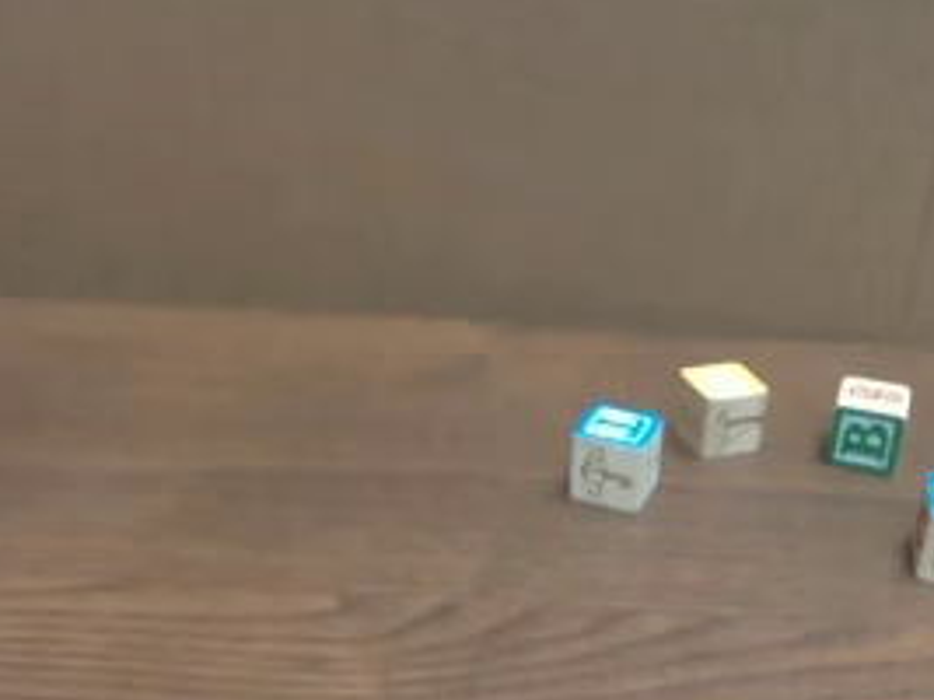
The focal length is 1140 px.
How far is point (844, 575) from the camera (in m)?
0.43
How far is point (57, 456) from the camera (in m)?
0.47
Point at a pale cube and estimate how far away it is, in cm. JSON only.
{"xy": [617, 432], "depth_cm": 44.6}
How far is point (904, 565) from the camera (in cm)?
43.3
